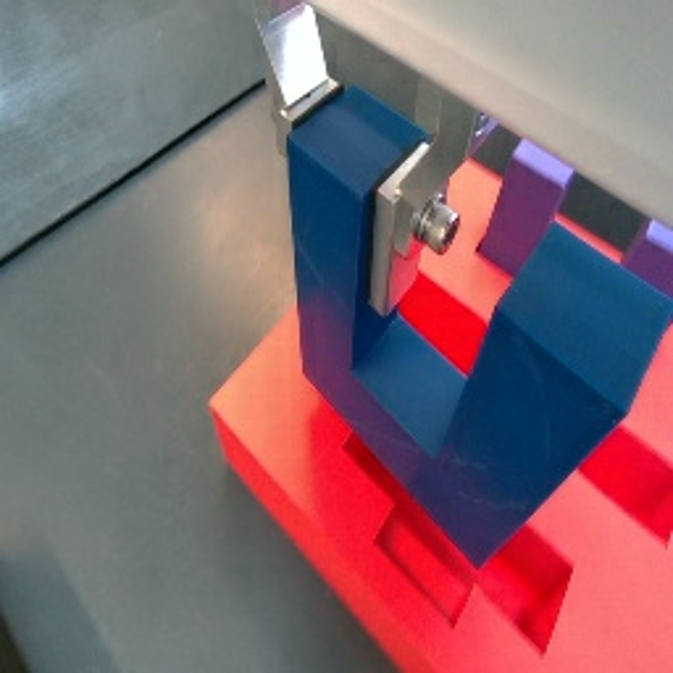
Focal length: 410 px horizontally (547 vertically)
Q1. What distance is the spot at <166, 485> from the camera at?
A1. approximately 24.2 centimeters

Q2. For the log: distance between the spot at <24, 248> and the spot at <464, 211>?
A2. approximately 33.7 centimeters

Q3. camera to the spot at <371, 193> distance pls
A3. approximately 11.4 centimeters

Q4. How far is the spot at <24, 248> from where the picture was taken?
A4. approximately 32.3 centimeters

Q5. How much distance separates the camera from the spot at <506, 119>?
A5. approximately 7.0 centimeters

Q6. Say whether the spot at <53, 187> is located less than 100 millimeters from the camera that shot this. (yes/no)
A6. no

